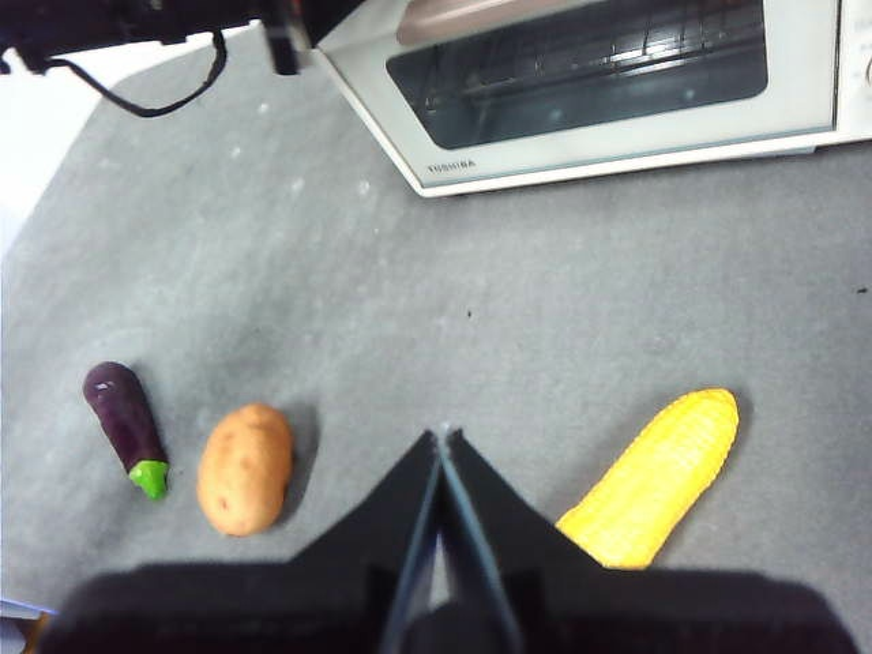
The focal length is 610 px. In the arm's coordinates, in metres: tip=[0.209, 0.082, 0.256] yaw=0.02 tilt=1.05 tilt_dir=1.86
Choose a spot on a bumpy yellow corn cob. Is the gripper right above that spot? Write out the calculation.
Bumpy yellow corn cob: at (654, 477)
Spot straight below the gripper: (637, 632)
Error right in the picture ≈ 0.027 m
Error up in the picture ≈ 0.060 m
Picture right, in the arm's axes = (cos(yaw), sin(yaw)) = (cos(0.02), sin(0.02)) = (1.000, 0.020)
Picture up, in the arm's axes = (-sin(yaw), cos(yaw)) = (-0.020, 1.000)
Move = error right × picture right + error up × picture up = 0.027 × (1.000, 0.020) + 0.060 × (-0.020, 1.000) = (0.026, 0.061) m
Goal = tip + move = (0.209, 0.082) + (0.026, 0.061) = (0.235, 0.143) m
Distance to move = √(0.026² + 0.061²) = 0.066 m
Lined up (within 0.02 m)? 0.066 ≥ 0.02, so no
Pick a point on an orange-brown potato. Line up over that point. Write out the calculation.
Orange-brown potato: at (247, 468)
Spot straight below the gripper: (637, 632)
Error right in the picture ≈ -0.235 m
Error up in the picture ≈ 0.107 m
Picture right, in the arm's axes = (cos(yaw), sin(yaw)) = (cos(0.02), sin(0.02)) = (1.000, 0.020)
Picture up, in the arm's axes = (-sin(yaw), cos(yaw)) = (-0.020, 1.000)
Move = error right × picture right + error up × picture up = -0.235 × (1.000, 0.020) + 0.107 × (-0.020, 1.000) = (-0.237, 0.102) m
Goal = tip + move = (0.209, 0.082) + (-0.237, 0.102) = (-0.028, 0.184) m
Distance to move = √((-0.237)² + 0.102²) = 0.258 m
Lined up before moving (within 0.02 m)? 0.258 ≥ 0.02, so no
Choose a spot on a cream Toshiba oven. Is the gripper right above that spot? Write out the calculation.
Cream Toshiba oven: at (600, 82)
Spot straight below the gripper: (637, 632)
Error right in the picture ≈ 0.045 m (measured in the arm's xy plane; from this camera angle, the point appears left of the landing spot)
Error up in the picture ≈ 0.285 m
Picture right, in the arm's axes = (cos(yaw), sin(yaw)) = (cos(0.02), sin(0.02)) = (1.000, 0.020)
Picture up, in the arm's axes = (-sin(yaw), cos(yaw)) = (-0.020, 1.000)
Move = error right × picture right + error up × picture up = 0.045 × (1.000, 0.020) + 0.285 × (-0.020, 1.000) = (0.039, 0.286) m
Goal = tip + move = (0.209, 0.082) + (0.039, 0.286) = (0.248, 0.368) m
Distance to move = √(0.039² + 0.286²) = 0.289 m
Lined up (within 0.02 m)? 0.289 ≥ 0.02, so no
